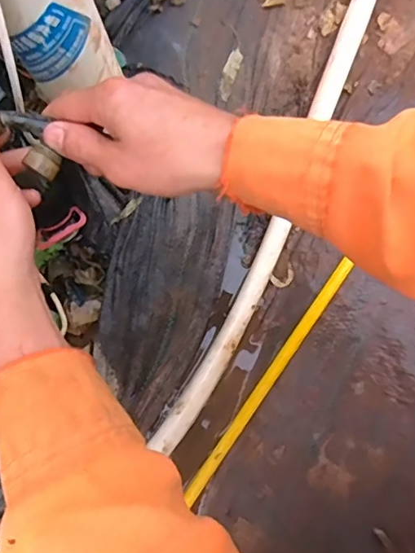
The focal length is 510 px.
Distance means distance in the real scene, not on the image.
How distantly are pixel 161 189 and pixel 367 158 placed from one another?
4.35 inches

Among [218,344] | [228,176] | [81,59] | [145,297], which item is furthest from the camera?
[218,344]

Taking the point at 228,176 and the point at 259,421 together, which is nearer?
the point at 228,176

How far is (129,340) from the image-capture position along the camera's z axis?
559 mm

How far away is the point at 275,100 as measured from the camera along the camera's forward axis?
66.1 centimetres

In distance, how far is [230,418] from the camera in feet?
2.051

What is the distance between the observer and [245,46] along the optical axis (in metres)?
0.651

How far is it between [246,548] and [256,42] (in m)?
0.618

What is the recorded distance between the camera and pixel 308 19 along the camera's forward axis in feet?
2.200

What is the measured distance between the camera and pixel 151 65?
0.613m

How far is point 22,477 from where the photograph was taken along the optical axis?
23.6cm

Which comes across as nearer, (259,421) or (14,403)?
(14,403)

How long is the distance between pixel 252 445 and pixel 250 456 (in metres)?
0.012

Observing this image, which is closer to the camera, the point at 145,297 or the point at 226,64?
the point at 145,297

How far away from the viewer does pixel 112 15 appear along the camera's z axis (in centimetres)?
59.7

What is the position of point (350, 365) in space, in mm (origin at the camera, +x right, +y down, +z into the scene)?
(169, 106, 620)

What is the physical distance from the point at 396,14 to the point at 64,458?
0.692 metres

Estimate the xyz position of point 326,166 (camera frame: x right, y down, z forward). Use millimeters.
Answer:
(57, -53, 249)

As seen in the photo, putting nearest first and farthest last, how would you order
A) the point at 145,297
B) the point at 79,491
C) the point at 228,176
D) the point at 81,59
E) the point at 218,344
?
1. the point at 79,491
2. the point at 228,176
3. the point at 81,59
4. the point at 145,297
5. the point at 218,344

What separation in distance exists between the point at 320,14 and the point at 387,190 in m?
0.526

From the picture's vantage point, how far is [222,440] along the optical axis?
2.028ft

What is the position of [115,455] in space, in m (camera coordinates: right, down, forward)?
(-0.045, 0.087, 0.244)

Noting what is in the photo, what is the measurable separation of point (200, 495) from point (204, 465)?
0.033m
